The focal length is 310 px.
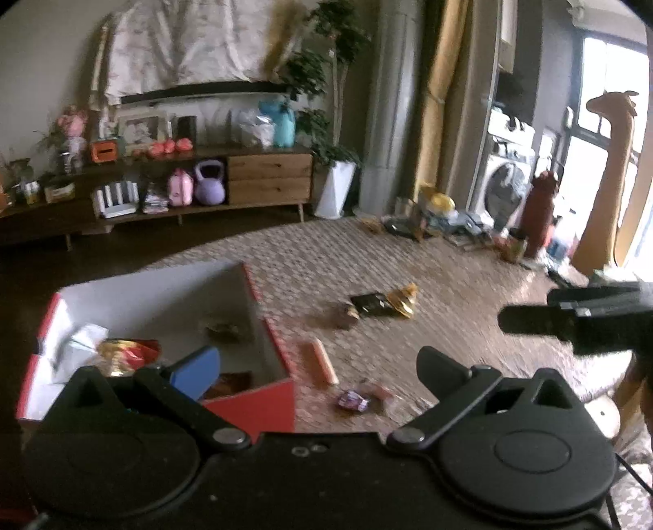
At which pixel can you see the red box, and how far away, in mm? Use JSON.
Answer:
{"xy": [249, 407], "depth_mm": 237}

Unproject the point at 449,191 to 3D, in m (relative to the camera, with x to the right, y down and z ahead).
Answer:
(0.830, -0.559, 1.786)

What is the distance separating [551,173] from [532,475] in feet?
2.99

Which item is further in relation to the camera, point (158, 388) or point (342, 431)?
point (342, 431)

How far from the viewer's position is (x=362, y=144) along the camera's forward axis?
1.94 m

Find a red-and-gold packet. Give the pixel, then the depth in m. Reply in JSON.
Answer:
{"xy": [126, 354], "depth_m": 0.296}

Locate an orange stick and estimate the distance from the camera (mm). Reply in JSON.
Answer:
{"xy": [324, 362], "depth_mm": 388}

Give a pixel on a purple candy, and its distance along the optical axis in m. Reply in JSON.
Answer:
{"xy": [352, 400], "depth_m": 0.339}

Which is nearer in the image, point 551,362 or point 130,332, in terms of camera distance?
point 130,332

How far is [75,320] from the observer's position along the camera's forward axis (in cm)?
32.4

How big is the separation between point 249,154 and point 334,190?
587mm

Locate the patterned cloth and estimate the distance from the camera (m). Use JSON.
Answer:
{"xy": [449, 285], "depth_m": 0.590}

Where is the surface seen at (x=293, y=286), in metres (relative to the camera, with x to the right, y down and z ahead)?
(-0.048, 0.015, 0.540)

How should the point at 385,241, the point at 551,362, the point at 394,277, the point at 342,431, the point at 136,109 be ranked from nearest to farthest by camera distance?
the point at 342,431
the point at 551,362
the point at 394,277
the point at 385,241
the point at 136,109

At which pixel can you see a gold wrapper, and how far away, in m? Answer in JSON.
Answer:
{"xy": [403, 299], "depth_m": 0.489}

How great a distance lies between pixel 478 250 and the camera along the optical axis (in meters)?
0.74

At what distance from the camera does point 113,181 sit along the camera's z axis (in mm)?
1459

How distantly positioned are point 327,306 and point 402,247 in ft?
0.99

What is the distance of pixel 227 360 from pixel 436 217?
62.2cm

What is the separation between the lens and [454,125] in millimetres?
1582

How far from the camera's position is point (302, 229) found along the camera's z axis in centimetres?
74.3

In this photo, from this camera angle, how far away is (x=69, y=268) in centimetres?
130.0

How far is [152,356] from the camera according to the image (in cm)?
32.4
